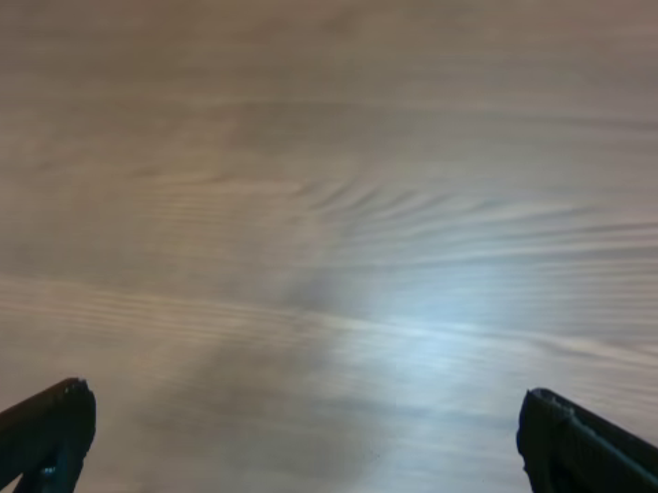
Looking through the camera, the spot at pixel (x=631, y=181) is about 16.6in away.
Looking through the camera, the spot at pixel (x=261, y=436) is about 14.7in away.
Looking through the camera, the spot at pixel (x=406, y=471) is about 14.3in away.
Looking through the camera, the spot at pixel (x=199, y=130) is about 17.6in away.
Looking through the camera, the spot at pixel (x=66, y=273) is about 16.3in away.
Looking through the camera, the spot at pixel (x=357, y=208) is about 16.6in away.
